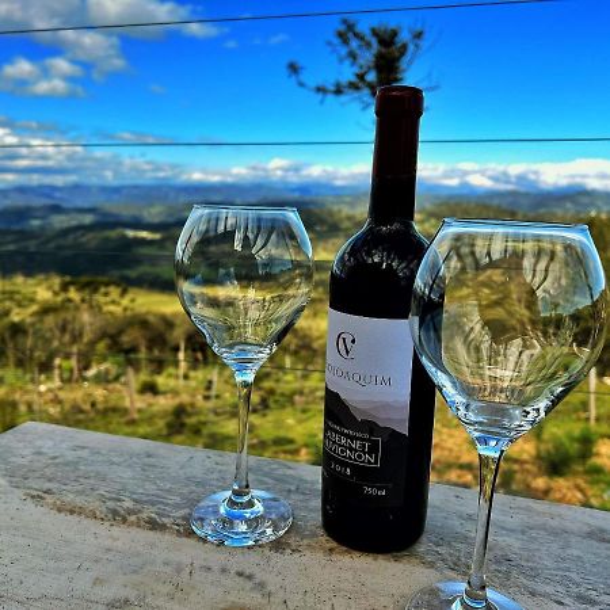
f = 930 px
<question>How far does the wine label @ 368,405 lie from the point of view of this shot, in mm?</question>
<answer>Around 587 mm</answer>
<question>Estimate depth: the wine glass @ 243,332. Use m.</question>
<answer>Around 0.624 m</answer>
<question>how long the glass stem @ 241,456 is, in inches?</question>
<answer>Around 3.9 in</answer>
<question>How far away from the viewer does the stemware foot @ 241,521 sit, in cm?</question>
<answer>Around 64.2 cm</answer>
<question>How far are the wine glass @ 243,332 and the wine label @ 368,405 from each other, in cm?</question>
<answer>Around 10.0 cm</answer>
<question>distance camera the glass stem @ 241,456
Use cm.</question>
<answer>Around 65.9 cm</answer>
